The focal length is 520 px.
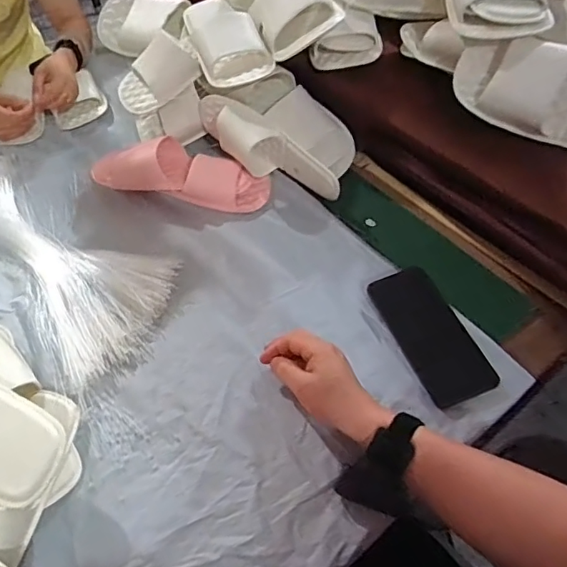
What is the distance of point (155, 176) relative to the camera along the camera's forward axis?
0.70 meters

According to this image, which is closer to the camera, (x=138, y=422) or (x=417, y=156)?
(x=138, y=422)

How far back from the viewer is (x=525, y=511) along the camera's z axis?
0.47 metres

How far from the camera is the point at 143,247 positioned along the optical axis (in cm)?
70.7

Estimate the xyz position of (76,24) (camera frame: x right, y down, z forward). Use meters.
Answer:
(-0.411, -0.514, 0.959)

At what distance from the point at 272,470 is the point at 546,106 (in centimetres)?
52.4

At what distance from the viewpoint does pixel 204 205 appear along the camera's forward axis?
29.43 inches

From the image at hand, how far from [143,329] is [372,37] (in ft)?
1.74

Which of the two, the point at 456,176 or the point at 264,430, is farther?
the point at 456,176

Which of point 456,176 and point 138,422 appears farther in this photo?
point 456,176

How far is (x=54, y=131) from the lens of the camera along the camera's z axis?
84.8cm

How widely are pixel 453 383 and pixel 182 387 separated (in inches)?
11.90

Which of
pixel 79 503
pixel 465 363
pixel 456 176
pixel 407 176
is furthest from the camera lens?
pixel 407 176

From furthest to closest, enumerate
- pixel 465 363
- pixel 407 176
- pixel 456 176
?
pixel 407 176 → pixel 456 176 → pixel 465 363

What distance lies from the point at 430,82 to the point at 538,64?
0.423ft

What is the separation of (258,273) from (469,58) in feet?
1.22

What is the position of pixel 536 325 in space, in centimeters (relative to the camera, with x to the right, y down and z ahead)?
(28.9, 4.6, 66.7)

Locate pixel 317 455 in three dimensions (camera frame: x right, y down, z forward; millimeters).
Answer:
(30, 176, 568)

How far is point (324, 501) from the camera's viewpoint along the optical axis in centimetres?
54.7

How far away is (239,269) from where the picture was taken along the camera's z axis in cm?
69.4

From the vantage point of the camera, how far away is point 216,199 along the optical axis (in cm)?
74.1

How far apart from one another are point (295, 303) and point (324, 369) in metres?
0.13

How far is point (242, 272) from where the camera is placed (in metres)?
0.69
